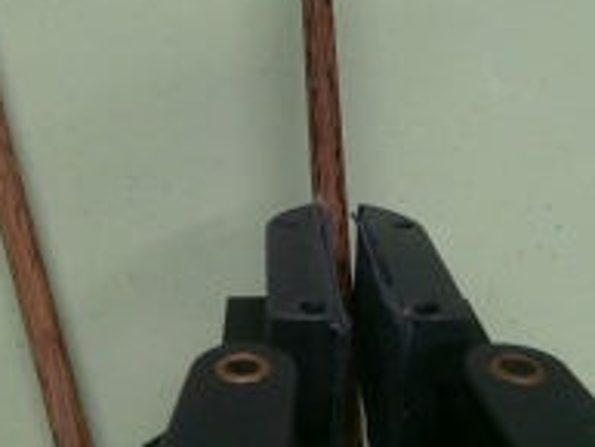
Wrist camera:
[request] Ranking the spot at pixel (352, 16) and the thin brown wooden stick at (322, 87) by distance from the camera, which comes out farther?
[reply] the spot at pixel (352, 16)
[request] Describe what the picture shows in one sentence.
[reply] A black gripper is positioned over a pale green surface with a thin brown wooden stick between its jaws and another similar stick lying to the left.
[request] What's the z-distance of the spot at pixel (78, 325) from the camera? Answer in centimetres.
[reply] 12.4 centimeters
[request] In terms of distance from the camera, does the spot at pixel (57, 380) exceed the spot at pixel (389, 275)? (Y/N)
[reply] Y
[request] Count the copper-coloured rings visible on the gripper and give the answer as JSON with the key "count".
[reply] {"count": 2}
